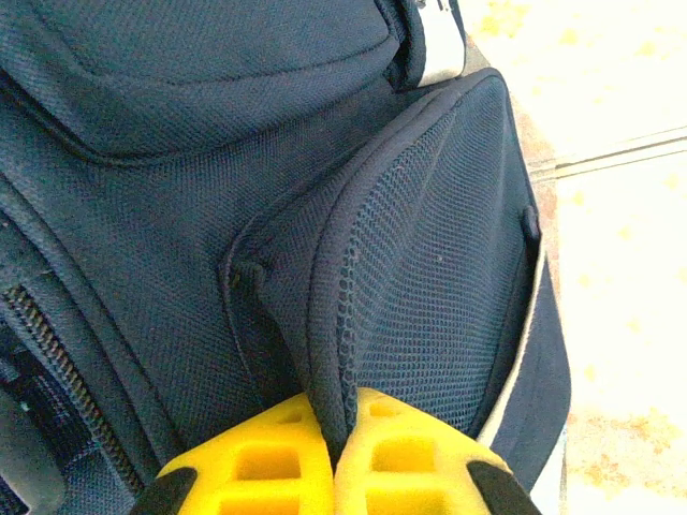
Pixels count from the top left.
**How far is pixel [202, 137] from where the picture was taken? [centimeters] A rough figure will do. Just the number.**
9

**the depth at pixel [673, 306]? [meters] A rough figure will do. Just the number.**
0.59

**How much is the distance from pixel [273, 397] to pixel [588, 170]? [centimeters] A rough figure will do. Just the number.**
76

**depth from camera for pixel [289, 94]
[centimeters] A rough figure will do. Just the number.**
11

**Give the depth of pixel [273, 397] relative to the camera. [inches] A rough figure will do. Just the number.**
4

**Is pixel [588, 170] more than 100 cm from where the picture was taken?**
No.

